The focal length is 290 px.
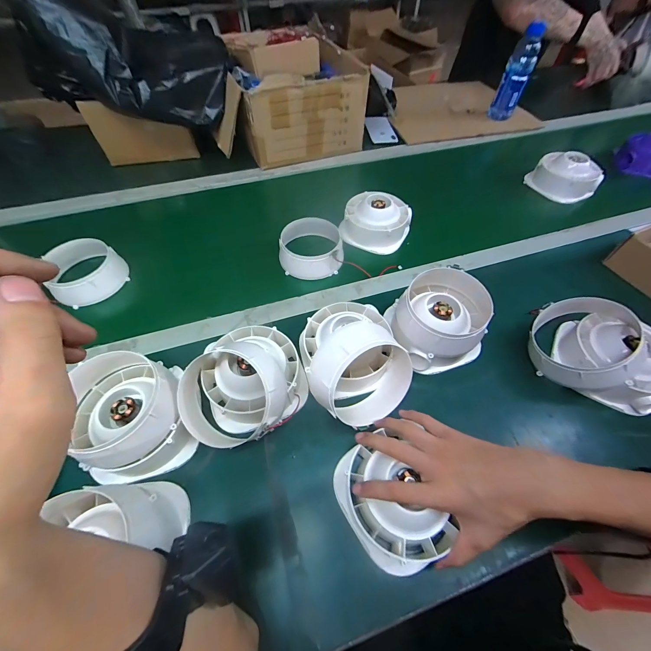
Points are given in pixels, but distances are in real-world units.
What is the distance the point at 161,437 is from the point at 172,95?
0.675 metres

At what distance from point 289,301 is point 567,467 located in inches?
16.61

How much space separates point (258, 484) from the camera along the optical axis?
362 mm

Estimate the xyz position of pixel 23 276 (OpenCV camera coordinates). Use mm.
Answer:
(-133, -22, 129)

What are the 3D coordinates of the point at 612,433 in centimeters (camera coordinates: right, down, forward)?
(40.1, 15.1, 41.2)

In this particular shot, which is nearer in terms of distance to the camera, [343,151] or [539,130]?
[343,151]

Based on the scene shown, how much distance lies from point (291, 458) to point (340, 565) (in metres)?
0.123

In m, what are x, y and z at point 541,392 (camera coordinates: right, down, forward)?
(0.318, 0.098, 0.432)

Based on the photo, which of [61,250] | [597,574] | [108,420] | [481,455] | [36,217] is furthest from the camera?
[597,574]

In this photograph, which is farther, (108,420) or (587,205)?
(587,205)

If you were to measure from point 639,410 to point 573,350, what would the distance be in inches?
4.21

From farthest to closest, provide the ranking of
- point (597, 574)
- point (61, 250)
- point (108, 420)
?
point (597, 574) → point (61, 250) → point (108, 420)

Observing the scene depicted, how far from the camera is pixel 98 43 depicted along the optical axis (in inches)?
21.00

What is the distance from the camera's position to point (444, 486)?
279 millimetres

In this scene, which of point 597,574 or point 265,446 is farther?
point 597,574

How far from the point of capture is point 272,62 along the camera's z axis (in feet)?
2.330

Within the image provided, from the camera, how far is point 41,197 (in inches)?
30.49

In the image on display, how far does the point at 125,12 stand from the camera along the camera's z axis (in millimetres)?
1579

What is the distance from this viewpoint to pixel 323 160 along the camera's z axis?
0.795m

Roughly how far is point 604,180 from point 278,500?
95.4 centimetres

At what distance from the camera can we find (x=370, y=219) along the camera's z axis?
587 mm

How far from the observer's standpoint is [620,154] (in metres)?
0.768

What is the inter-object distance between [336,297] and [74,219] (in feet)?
2.569
